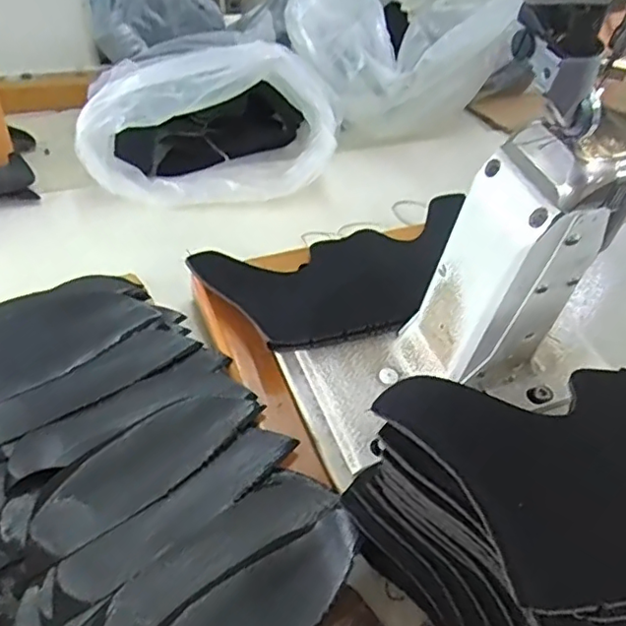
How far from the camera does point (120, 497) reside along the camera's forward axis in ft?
1.045

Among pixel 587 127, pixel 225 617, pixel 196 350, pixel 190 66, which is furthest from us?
pixel 190 66

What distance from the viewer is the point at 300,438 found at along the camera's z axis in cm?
36.3

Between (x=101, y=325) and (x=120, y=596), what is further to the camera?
(x=101, y=325)

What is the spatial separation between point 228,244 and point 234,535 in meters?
0.270

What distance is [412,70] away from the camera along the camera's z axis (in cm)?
58.9

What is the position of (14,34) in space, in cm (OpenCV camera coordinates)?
(-34.8, -32.4, 71.0)

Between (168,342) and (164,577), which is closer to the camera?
(164,577)

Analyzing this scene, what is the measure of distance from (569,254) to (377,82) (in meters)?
0.371

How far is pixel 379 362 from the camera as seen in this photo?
1.272 feet

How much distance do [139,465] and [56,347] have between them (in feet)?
0.338

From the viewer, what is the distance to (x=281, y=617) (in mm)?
281

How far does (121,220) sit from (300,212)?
0.511 ft

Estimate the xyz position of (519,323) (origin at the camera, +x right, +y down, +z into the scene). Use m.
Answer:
(0.112, 0.006, 0.331)

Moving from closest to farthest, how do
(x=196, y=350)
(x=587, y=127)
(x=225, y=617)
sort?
(x=587, y=127) → (x=225, y=617) → (x=196, y=350)

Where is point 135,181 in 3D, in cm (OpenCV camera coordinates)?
(-15.9, -11.8, 54.6)

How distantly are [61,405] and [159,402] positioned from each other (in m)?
0.056

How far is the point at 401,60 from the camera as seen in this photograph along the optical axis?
60.7 cm

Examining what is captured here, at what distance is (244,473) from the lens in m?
0.335

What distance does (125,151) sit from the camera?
553mm

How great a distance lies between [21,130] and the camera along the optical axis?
2.064ft

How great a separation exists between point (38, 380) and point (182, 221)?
203 mm

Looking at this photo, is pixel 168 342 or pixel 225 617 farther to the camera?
pixel 168 342
